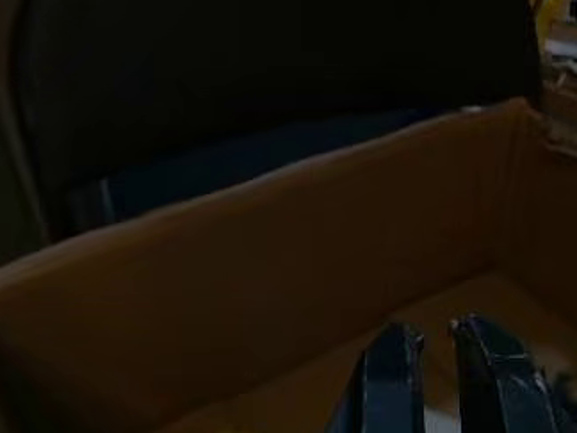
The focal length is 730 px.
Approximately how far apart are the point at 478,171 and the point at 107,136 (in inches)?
11.75

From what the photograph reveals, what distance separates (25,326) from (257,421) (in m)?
0.188

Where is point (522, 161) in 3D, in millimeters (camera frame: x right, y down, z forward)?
(198, -47, 596)

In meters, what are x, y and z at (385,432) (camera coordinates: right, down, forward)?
(0.011, 0.024, 0.078)

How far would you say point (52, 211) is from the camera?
53.4cm

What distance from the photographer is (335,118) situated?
585 mm

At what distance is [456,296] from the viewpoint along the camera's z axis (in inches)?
25.64

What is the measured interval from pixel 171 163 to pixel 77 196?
7.2 cm

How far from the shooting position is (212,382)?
56.0 cm

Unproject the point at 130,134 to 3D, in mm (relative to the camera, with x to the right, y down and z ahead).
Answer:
(-111, -58, 543)

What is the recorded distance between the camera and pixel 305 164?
1.724ft

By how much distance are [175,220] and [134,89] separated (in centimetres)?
11.4

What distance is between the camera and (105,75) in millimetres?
533

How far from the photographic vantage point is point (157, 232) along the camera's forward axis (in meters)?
0.479

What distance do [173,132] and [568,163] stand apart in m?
0.306

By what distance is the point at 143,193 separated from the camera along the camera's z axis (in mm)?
560

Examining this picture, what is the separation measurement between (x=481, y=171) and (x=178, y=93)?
10.16 inches

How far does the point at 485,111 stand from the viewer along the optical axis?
0.588m
